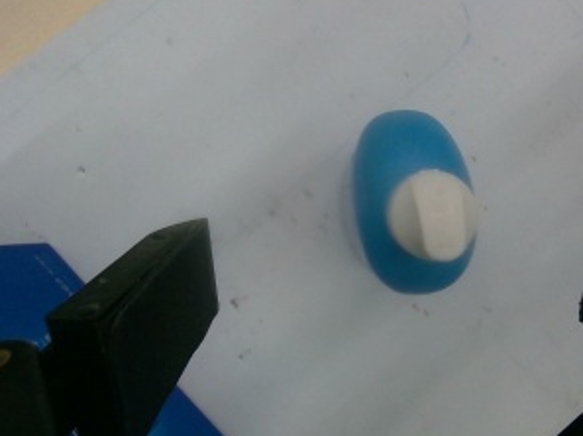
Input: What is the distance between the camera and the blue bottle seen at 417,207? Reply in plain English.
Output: Measured from the camera, the blue bottle seen at 417,207 is 15.0 cm away.
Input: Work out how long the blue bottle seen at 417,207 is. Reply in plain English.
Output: From one end to the other, the blue bottle seen at 417,207 is roughly 7.9 cm.
